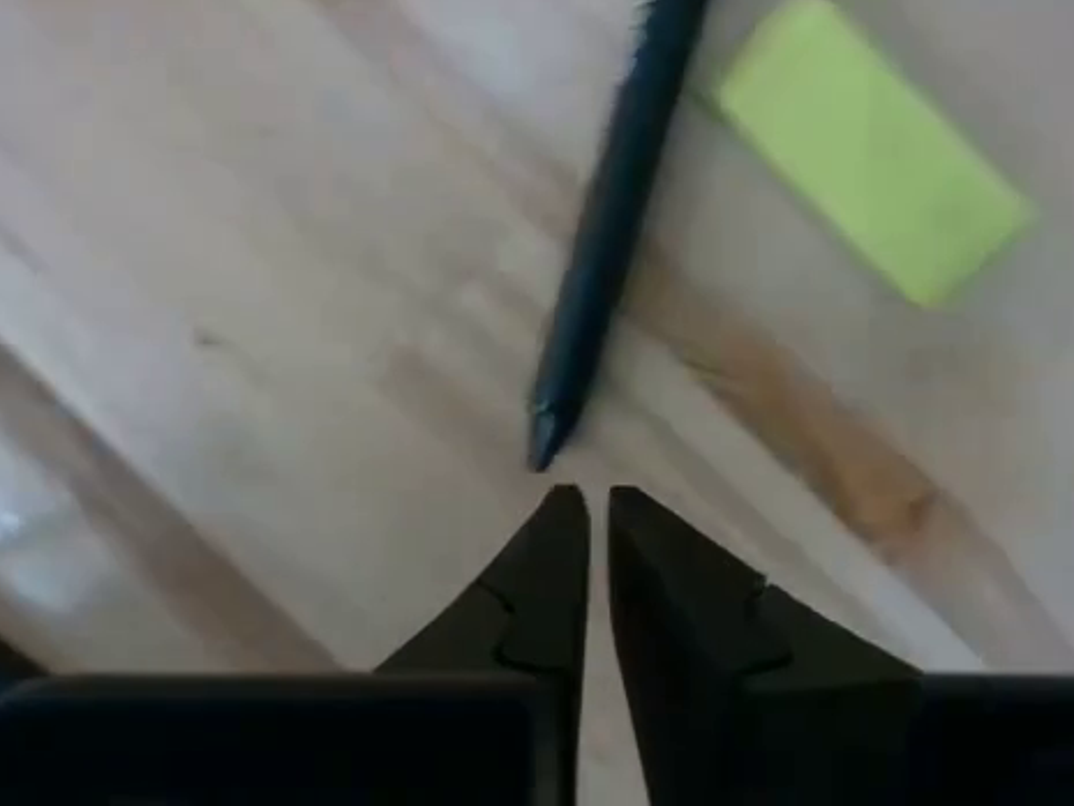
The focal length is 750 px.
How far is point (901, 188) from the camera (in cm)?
11.9
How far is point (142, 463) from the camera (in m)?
0.15
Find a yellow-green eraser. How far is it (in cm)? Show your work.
Pixel: (841, 125)
Opposite edges: (753, 33), (980, 266)
Apparent span = √((980 - 753)² + (266 - 33)²) = 325 px
Real span ≈ 5.2 cm
Depth = focal length · real span / apparent span = 750 · 5.2 / 325 = 12.0 cm
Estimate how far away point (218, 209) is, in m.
0.14
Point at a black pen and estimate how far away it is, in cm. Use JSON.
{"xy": [610, 227], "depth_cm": 12.2}
